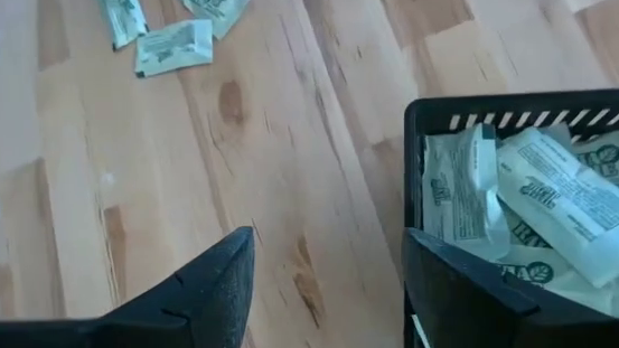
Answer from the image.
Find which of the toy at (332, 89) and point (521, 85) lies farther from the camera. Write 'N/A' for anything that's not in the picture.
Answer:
N/A
Camera-to-point (402, 38) range, in centimeters? A rough figure will do.
Answer:
Depth: 22 cm.
What's the depth to point (316, 111), in centimeters? A rough figure will do.
Answer:
That's 22 cm.
